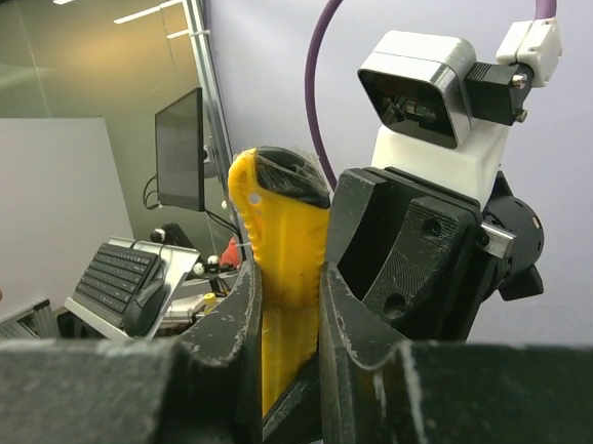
Which would the camera see as farther away: pixel <399, 25> or pixel <86, 67>?
pixel <86, 67>
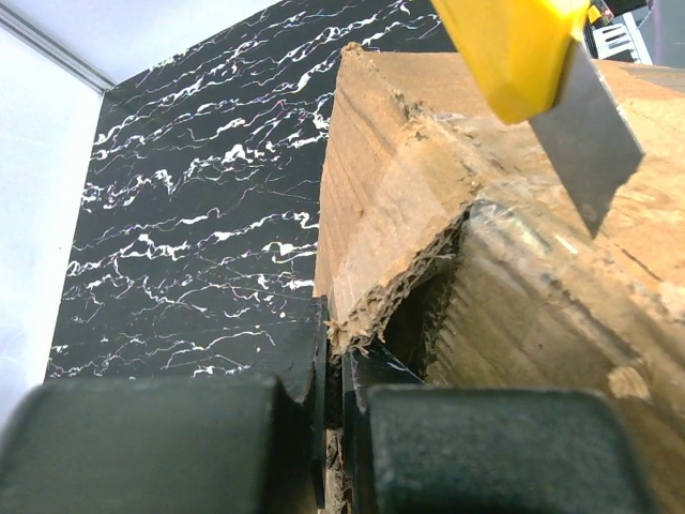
Which would the camera see as farther away: pixel <93, 493> or pixel <27, 84>?
pixel <27, 84>
